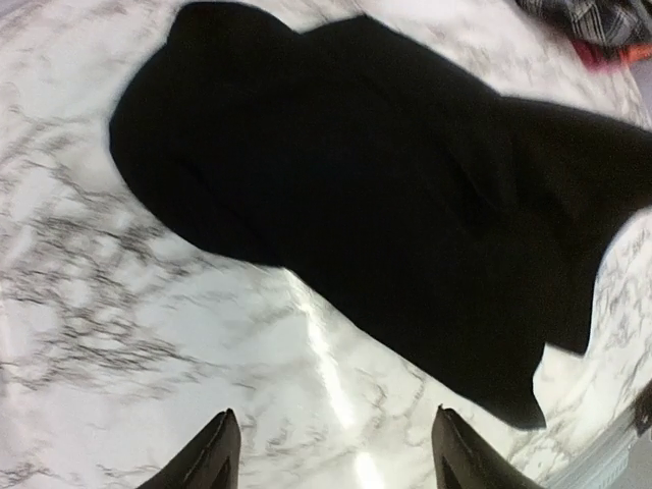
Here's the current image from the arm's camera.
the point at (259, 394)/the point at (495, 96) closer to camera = the point at (259, 394)
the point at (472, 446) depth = 68 mm
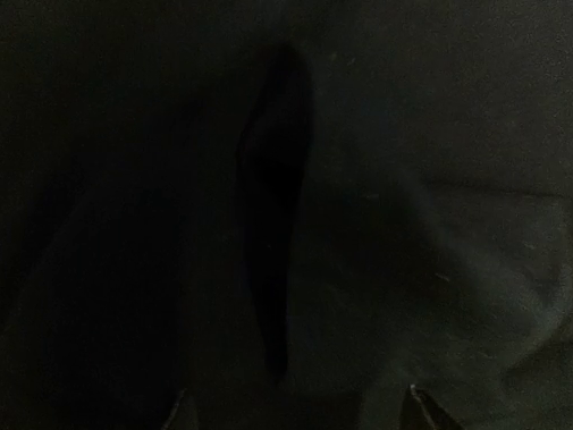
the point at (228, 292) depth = 105 mm
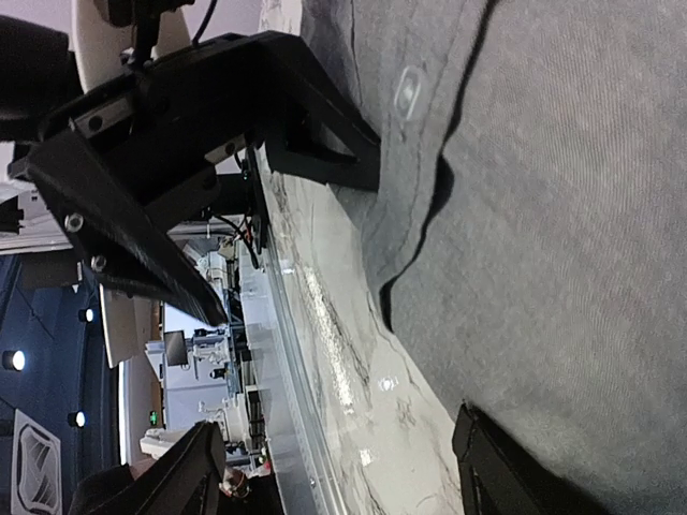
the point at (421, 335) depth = 127 mm
